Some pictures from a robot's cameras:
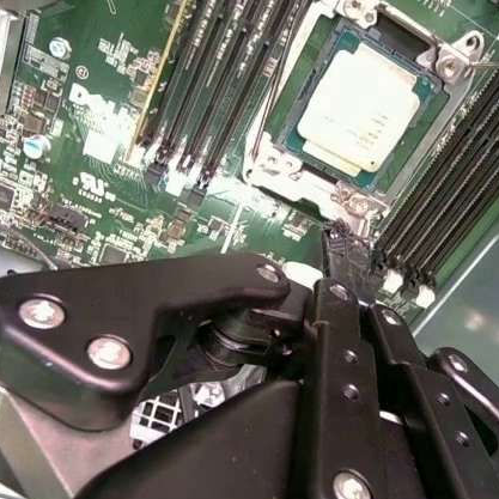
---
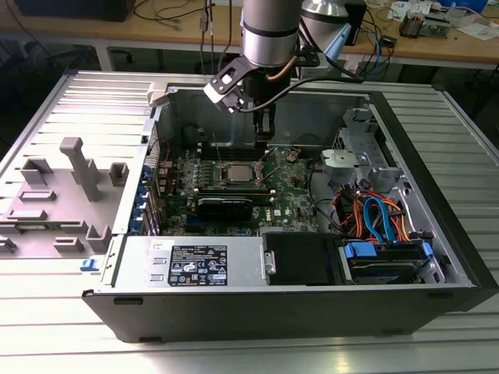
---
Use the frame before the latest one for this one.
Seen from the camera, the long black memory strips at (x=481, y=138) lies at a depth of 21.4 cm.
